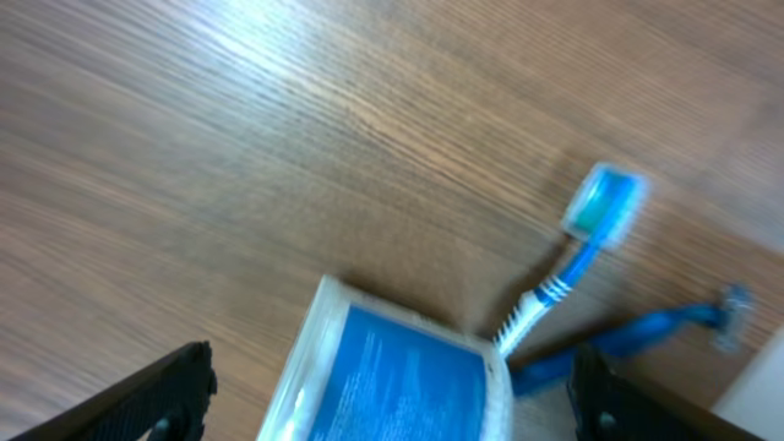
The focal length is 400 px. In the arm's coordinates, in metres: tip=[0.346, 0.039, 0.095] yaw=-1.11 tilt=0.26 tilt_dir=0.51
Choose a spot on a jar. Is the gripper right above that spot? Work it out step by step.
Jar: at (392, 374)
Spot straight below the gripper: (394, 249)
Offset right in the image ≈ 0.001 m
Offset up in the image ≈ -0.027 m
Image right, in the arm's axes = (cos(yaw), sin(yaw)) = (cos(-1.11), sin(-1.11)) = (0.445, -0.896)
Image up, in the arm's axes = (-sin(yaw), cos(yaw)) = (0.896, 0.445)
Move = offset right · image right + offset up · image up = 0.001 · (0.445, -0.896) + (-0.027) · (0.896, 0.445) = (-0.024, -0.013) m
Target = tip + move = (0.346, 0.039) + (-0.024, -0.013) = (0.322, 0.026) m
Distance to move = √((-0.024)² + (-0.013)²) = 0.027 m
Lined up (within 0.02 m)? 0.027 ≥ 0.02, so no
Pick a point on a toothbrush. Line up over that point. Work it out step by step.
Toothbrush: at (597, 206)
Spot straight below the gripper: (394, 249)
Offset right in the image ≈ 0.094 m
Offset up in the image ≈ 0.024 m
Image right, in the arm's axes = (cos(yaw), sin(yaw)) = (cos(-1.11), sin(-1.11)) = (0.445, -0.896)
Image up, in the arm's axes = (-sin(yaw), cos(yaw)) = (0.896, 0.445)
Move = offset right · image right + offset up · image up = 0.094 · (0.445, -0.896) + 0.024 · (0.896, 0.445) = (0.063, -0.074) m
Target = tip + move = (0.346, 0.039) + (0.063, -0.074) = (0.409, -0.035) m
Distance to move = √(0.063² + (-0.074)²) = 0.097 m
Already lined up (within 0.02 m)? 0.097 ≥ 0.02, so no
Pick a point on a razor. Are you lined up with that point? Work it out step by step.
Razor: at (649, 331)
Spot straight below the gripper: (394, 249)
Offset right in the image ≈ 0.127 m
Offset up in the image ≈ -0.039 m
Image right, in the arm's axes = (cos(yaw), sin(yaw)) = (cos(-1.11), sin(-1.11)) = (0.445, -0.896)
Image up, in the arm's axes = (-sin(yaw), cos(yaw)) = (0.896, 0.445)
Move = offset right · image right + offset up · image up = 0.127 · (0.445, -0.896) + (-0.039) · (0.896, 0.445) = (0.022, -0.131) m
Target = tip + move = (0.346, 0.039) + (0.022, -0.131) = (0.368, -0.092) m
Distance to move = √(0.022² + (-0.131)²) = 0.133 m
Lined up (within 0.02 m)? 0.133 ≥ 0.02, so no
